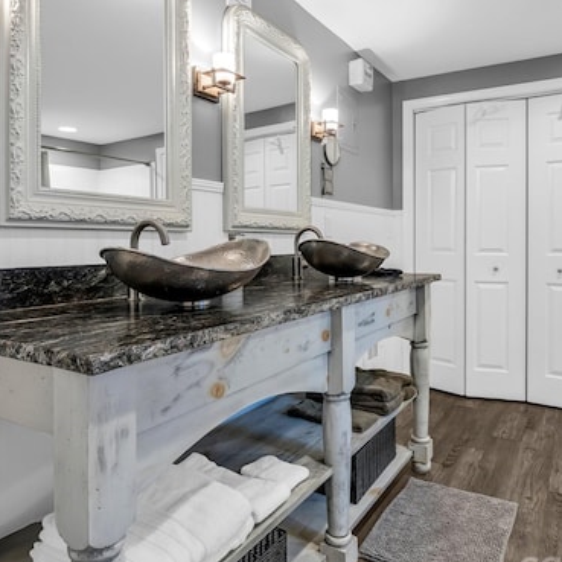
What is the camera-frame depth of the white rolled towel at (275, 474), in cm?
136.6
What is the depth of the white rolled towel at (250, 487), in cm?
127.0
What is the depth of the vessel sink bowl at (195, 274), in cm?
107.5
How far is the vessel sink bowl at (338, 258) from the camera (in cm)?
185.2
